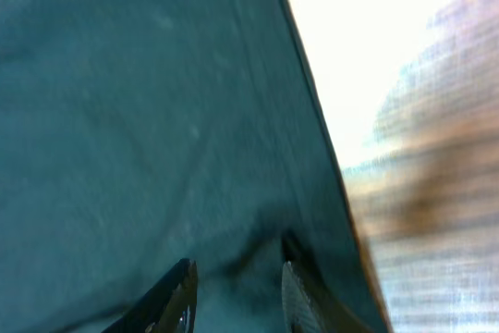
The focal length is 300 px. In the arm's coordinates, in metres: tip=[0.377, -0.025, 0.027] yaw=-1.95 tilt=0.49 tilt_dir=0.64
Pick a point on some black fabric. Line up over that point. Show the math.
Black fabric: pixel (139, 155)
Spot straight below the gripper: (274, 233)
Offset right in the image ≈ -0.073 m
Offset up in the image ≈ 0.028 m
Image right, in the arm's axes = (cos(yaw), sin(yaw)) = (cos(-1.95), sin(-1.95)) = (-0.370, -0.929)
Image up, in the arm's axes = (-sin(yaw), cos(yaw)) = (0.929, -0.370)
Move = offset right · image right + offset up · image up = -0.073 · (-0.370, -0.929) + 0.028 · (0.929, -0.370) = (0.053, 0.057) m
New position = tip + move = (0.377, -0.025) + (0.053, 0.057) = (0.430, 0.032) m
Length of the move = √(0.053² + 0.057²) = 0.078 m
Lined up already (within 0.02 m)? 0.078 ≥ 0.02, so no
